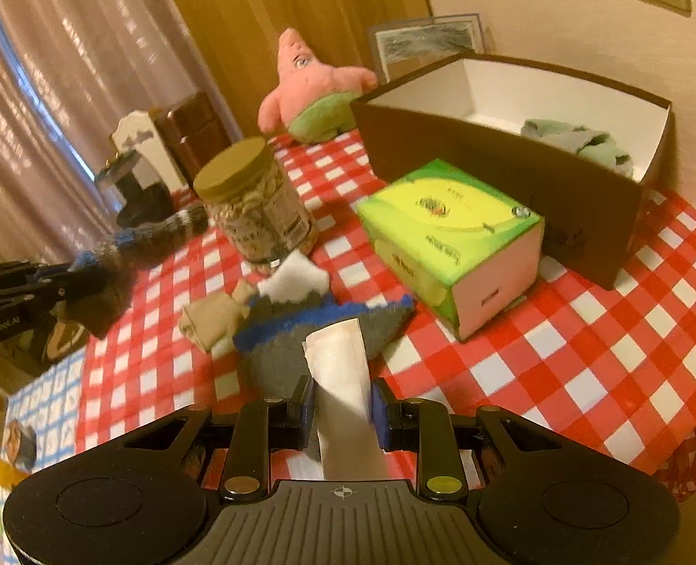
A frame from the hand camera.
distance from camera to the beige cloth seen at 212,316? Roughly 36.4 centimetres from the viewpoint.
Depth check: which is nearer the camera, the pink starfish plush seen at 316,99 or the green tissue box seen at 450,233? The green tissue box, it seems.
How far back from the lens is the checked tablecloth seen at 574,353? Approximately 22.6 centimetres.
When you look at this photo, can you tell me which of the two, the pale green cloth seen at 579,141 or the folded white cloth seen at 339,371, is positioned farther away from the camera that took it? The pale green cloth, I'd say.
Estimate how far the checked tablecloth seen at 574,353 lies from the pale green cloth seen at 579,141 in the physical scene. ~26.1 centimetres
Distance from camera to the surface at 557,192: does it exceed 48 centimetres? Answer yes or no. no
